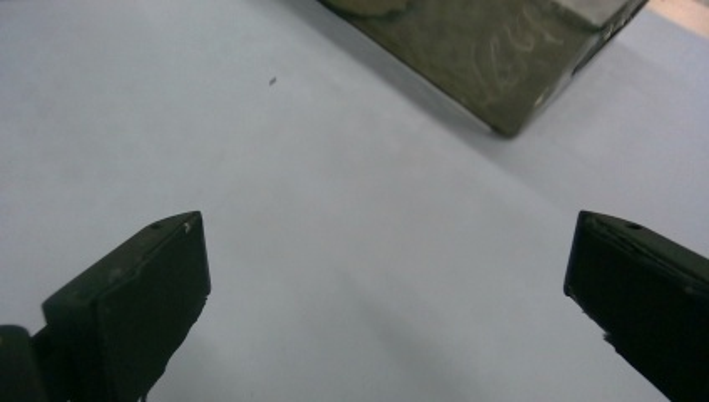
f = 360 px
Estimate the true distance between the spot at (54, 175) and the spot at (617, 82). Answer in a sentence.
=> The actual distance between the spot at (54, 175) and the spot at (617, 82) is close to 34.9 cm.
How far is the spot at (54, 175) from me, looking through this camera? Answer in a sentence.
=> The z-distance from the camera to the spot at (54, 175) is 18.6 cm.
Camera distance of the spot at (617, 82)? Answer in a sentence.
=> The picture puts the spot at (617, 82) at a depth of 24.8 cm.
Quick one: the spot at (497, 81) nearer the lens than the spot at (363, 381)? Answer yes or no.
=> No.
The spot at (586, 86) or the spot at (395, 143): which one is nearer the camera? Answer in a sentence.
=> Comparing how far the spot at (586, 86) and the spot at (395, 143) are from the camera, the nearer is the spot at (395, 143).
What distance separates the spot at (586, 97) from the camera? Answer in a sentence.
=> Looking through the camera, the spot at (586, 97) is about 23.9 cm away.
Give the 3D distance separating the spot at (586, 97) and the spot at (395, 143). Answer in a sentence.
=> Measured point to point, the spot at (586, 97) and the spot at (395, 143) are 13.8 cm apart.
